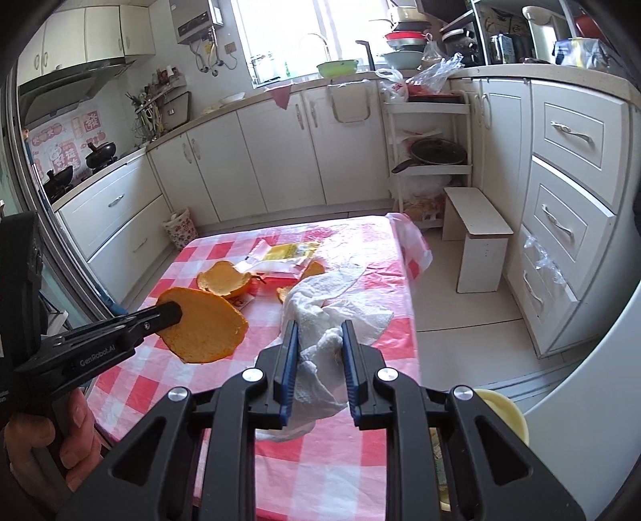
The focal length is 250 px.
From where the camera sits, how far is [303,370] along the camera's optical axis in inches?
4.11

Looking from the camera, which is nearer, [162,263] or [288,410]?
[288,410]

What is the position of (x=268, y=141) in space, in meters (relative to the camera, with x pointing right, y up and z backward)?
(-0.284, 0.689, -1.191)

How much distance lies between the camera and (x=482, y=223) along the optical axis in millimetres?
681

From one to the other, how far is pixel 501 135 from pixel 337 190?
36.14 inches

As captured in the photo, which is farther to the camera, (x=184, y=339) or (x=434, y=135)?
(x=434, y=135)

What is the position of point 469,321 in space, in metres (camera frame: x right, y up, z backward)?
(0.506, -0.179, -0.714)

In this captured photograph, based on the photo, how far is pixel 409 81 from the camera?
776mm

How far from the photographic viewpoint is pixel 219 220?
156.3 centimetres

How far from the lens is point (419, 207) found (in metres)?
1.062

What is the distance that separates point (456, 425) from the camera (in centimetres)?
5.5

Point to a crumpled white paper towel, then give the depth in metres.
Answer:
(333, 317), 0.122 metres

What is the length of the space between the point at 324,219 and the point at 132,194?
1251 mm

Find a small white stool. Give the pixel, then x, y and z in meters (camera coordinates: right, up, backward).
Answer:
[477,237], at (0.491, 0.098, -0.657)

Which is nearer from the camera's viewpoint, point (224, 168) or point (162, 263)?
point (224, 168)

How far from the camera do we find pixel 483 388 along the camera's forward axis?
53.2 cm

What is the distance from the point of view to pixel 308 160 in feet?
4.051

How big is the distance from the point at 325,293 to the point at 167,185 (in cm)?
176.6

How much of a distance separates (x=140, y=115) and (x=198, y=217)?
1188mm
